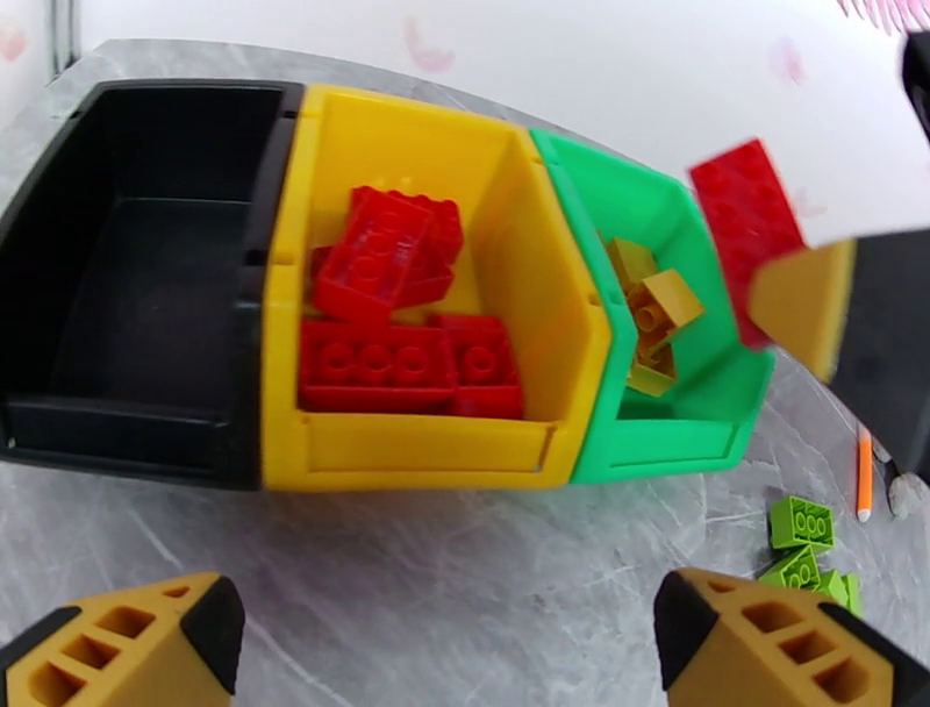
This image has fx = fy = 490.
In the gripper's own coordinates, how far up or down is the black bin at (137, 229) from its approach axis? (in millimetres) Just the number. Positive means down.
-51

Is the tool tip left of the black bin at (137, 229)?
no

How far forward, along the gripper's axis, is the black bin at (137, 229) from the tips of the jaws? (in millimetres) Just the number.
169

